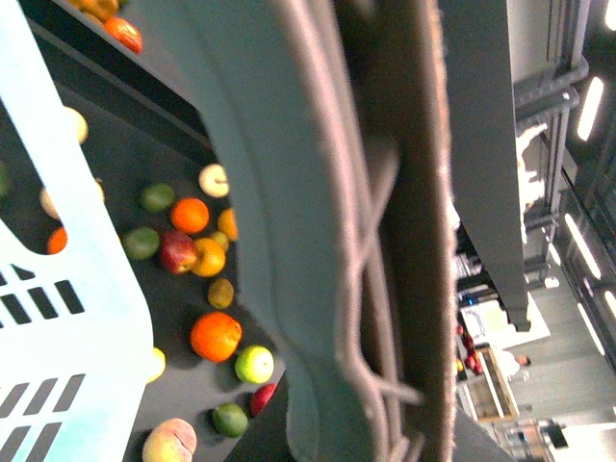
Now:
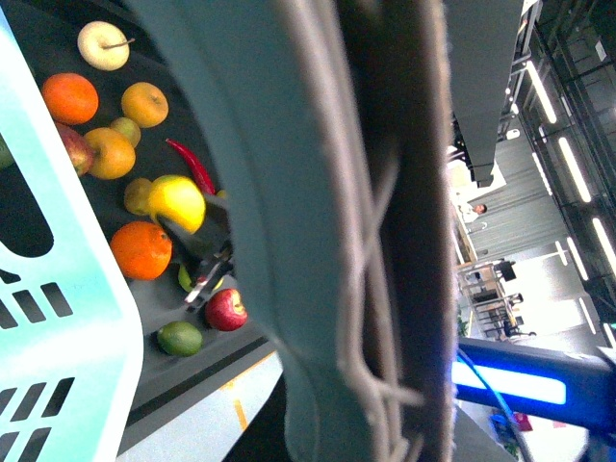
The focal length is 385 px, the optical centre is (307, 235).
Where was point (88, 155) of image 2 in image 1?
[194, 256]
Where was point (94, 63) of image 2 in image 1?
[207, 191]
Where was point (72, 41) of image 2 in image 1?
[196, 176]
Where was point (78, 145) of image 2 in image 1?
[188, 247]
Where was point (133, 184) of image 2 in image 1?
[217, 282]
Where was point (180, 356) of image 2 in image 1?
[227, 436]
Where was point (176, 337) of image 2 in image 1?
[227, 416]
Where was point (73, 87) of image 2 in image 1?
[195, 208]
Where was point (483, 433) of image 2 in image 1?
on the gripper
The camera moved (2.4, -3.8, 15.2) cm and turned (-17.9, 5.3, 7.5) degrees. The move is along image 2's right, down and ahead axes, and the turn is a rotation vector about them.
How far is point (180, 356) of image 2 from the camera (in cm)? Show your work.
In image 1: (227, 436)
Lens distortion: small
With the camera's turn undone = (227, 436) rotated by (17.9, -5.3, -7.5) degrees = (217, 313)
Disparity in y = 313 - 356 = -43 px
Pixels from centre = 313 - 235 = 78 px
Depth = (focal length * move down - pixels from centre * move ahead) / disparity = (385 * (-3.8) - 78 * 15.2) / (-43) = (-1463 - 1185.6) / (-43) = -2648.6 / (-43) = 61.6 cm
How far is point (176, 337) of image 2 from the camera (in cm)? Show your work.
In image 1: (227, 416)
Lens distortion: small
With the camera's turn undone = (227, 416) rotated by (17.9, -5.3, -7.5) degrees = (213, 297)
Disparity in y = 297 - 337 = -40 px
Pixels from centre = 297 - 235 = 62 px
Depth = (focal length * move down - pixels from centre * move ahead) / disparity = (385 * (-3.8) - 62 * 15.2) / (-40) = (-1463 - 942.4) / (-40) = -2405.4 / (-40) = 60.1 cm
